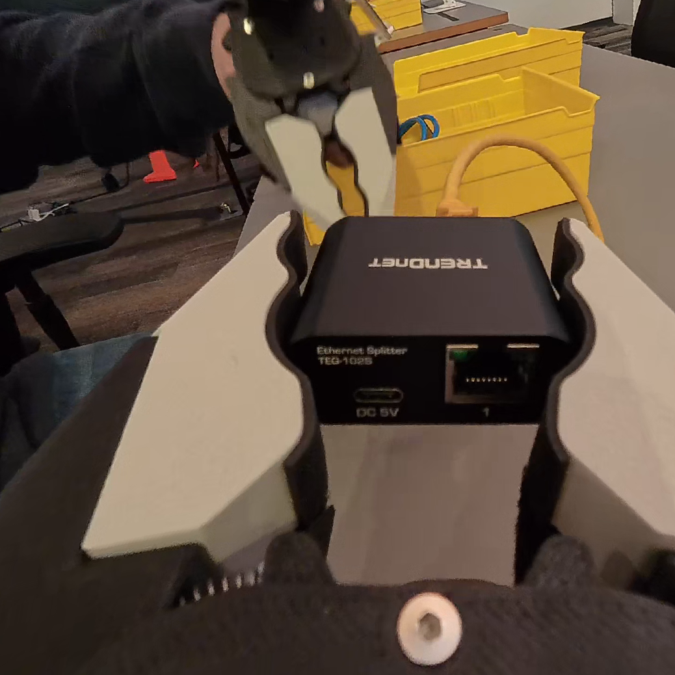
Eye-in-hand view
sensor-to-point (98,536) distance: 70 millimetres
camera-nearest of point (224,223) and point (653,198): point (653,198)
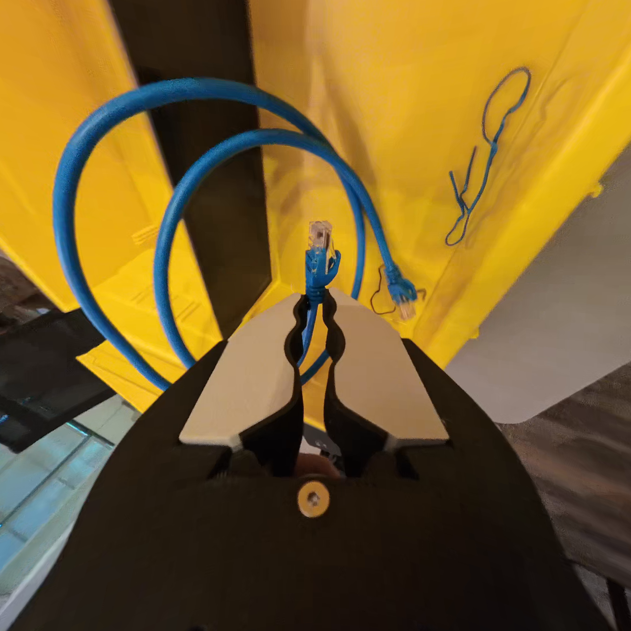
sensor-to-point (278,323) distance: 102 millimetres
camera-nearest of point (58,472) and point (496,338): point (496,338)
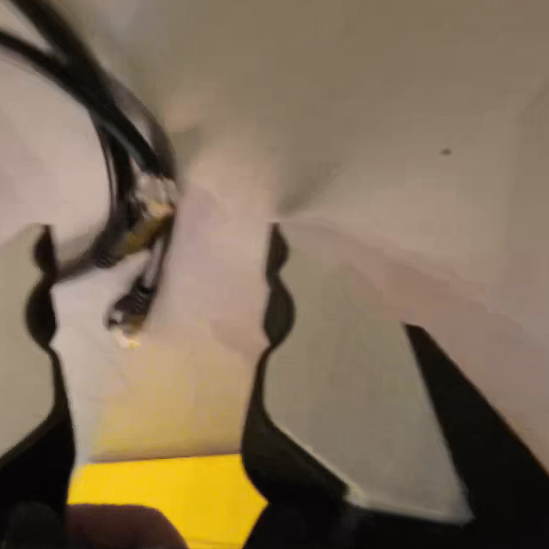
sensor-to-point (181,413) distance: 264 millimetres
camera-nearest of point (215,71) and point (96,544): point (96,544)
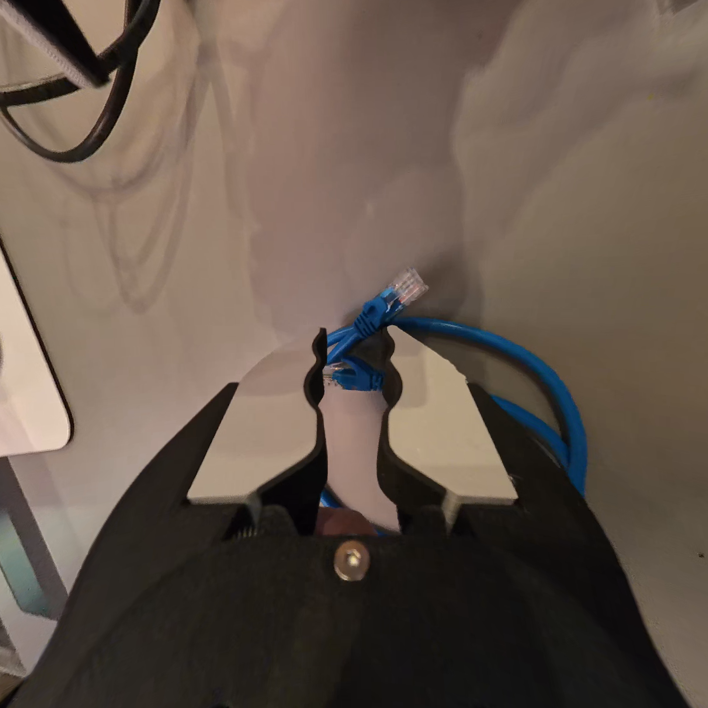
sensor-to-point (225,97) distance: 149 millimetres
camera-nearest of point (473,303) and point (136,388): point (473,303)
